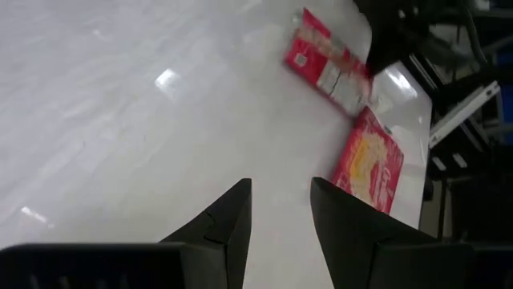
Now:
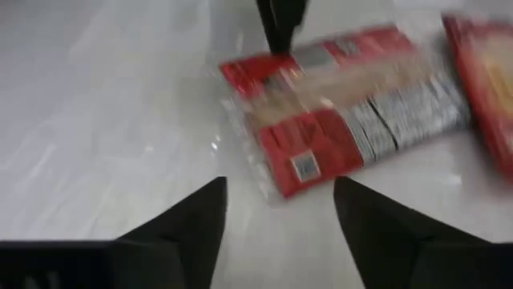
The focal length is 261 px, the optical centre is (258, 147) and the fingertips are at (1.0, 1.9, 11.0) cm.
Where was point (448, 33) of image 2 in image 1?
[359, 115]
